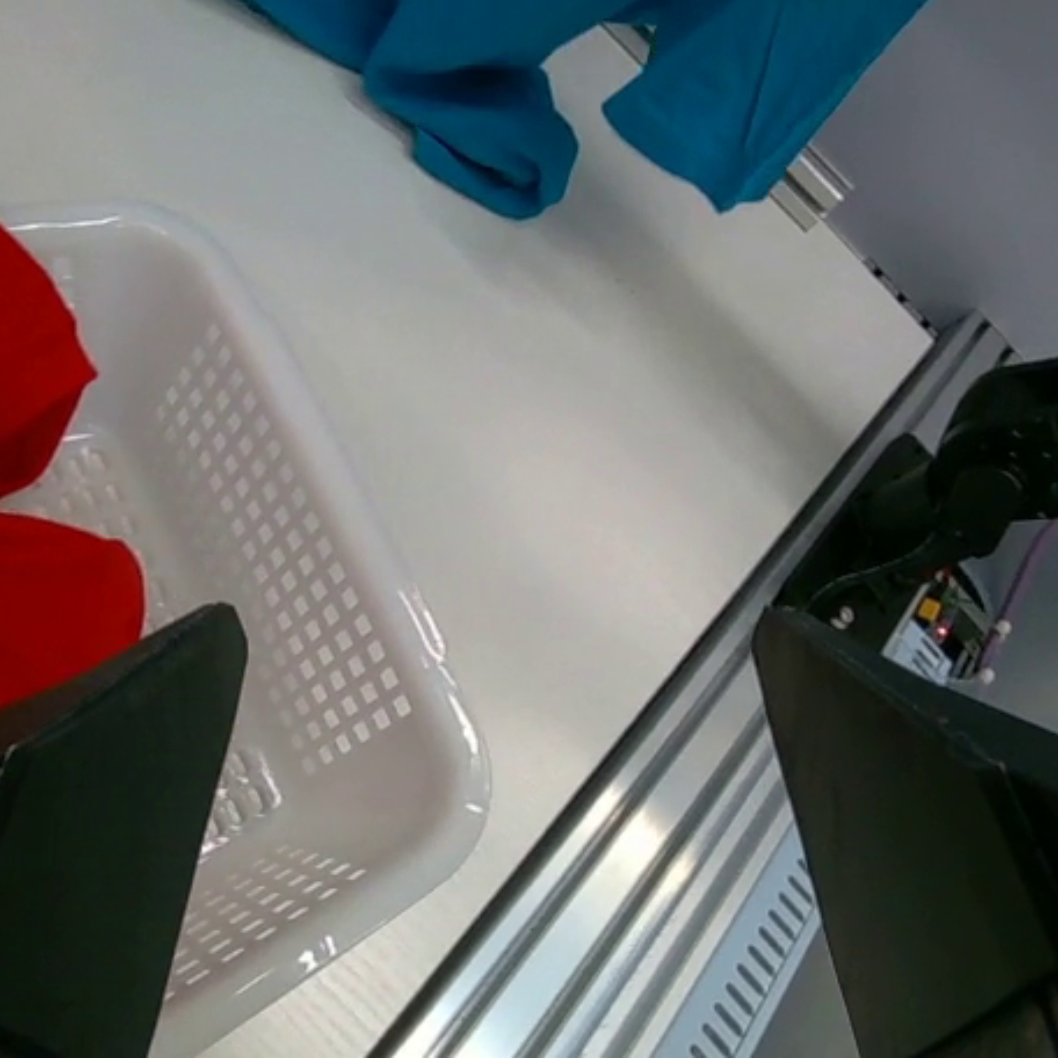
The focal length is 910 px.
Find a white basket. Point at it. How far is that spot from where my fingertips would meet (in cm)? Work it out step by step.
Where the fingertips would meet: at (499, 627), depth ≈ 14.9 cm
White basket: at (312, 643), depth ≈ 33.8 cm
Forward = object depth − fingertip depth = 33.8 − 14.9 = 18.9 cm
Right of the fingertips ≈ -7.3 cm
Down from the fingertips ≈ 3.1 cm
Distance = √(forward² + right² + down²) = √(18.9² + (-7.3)² + 3.1²) = 20.5 cm
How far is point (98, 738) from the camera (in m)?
0.10
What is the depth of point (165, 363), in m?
0.36
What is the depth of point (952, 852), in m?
0.09
